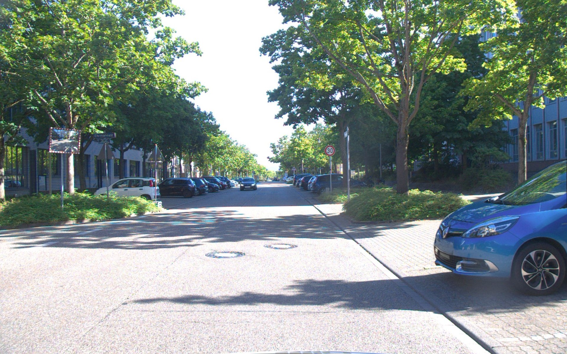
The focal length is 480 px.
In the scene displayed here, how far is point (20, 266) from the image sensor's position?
8414 mm

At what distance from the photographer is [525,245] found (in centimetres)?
590

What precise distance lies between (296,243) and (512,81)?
12121 mm

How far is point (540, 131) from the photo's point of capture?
3784cm

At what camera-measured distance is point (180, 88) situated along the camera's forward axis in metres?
23.1

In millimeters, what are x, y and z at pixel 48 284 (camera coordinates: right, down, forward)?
(-3459, 1521, 6878)

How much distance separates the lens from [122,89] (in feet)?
81.8

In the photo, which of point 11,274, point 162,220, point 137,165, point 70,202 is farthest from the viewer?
point 137,165

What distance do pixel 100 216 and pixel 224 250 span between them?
412 inches

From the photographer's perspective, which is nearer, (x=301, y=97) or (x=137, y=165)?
(x=301, y=97)

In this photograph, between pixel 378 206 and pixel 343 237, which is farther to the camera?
pixel 378 206

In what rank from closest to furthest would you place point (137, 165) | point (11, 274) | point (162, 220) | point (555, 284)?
point (555, 284)
point (11, 274)
point (162, 220)
point (137, 165)

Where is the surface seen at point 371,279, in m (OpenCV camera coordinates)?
(1.29, 1.56, 7.38)

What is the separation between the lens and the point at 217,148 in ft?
225

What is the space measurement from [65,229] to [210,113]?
54420 millimetres

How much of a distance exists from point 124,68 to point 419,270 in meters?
20.5

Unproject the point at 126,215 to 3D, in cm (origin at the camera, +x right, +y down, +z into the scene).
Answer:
(-675, 166, 1992)

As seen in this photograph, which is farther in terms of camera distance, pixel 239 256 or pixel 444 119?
pixel 444 119

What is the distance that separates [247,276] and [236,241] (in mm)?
4150

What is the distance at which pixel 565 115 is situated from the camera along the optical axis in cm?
3405

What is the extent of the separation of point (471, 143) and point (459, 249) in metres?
27.7

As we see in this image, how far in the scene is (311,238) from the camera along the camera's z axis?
12.0m

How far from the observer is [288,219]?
17.8 meters
